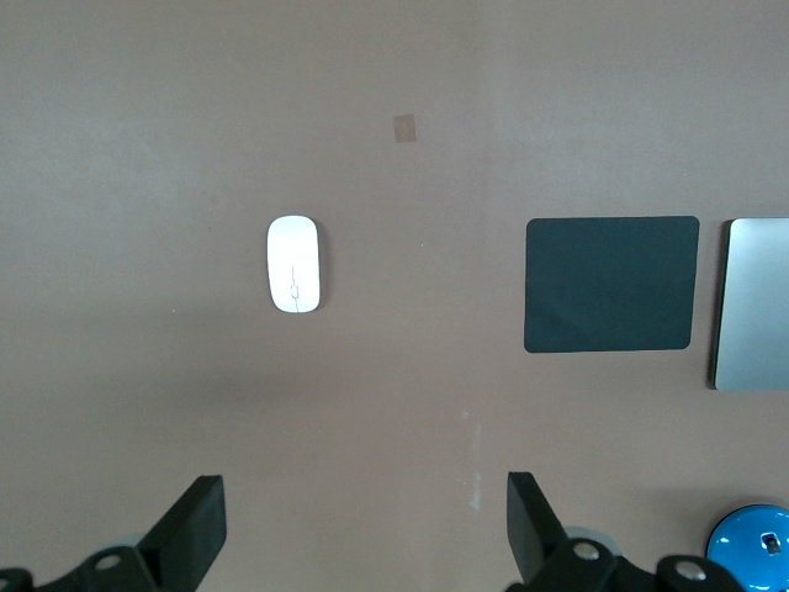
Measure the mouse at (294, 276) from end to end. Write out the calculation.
Actual span ~ 11.5 cm
Endpoints: (294, 215), (294, 312)
Apparent span = 312 - 215 = 97 px
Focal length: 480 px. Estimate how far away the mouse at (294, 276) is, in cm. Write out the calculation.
Distance from the camera = focal length * actual span / apparent span = 480 * 11.5 / 97 = 56.9 cm
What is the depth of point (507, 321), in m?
0.581
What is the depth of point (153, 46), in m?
0.519
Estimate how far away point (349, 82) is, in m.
0.529
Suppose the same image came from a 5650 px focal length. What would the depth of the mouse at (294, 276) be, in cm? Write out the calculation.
Distance from the camera = focal length * actual span / apparent span = 5650 * 11.5 / 97 = 669.8 cm
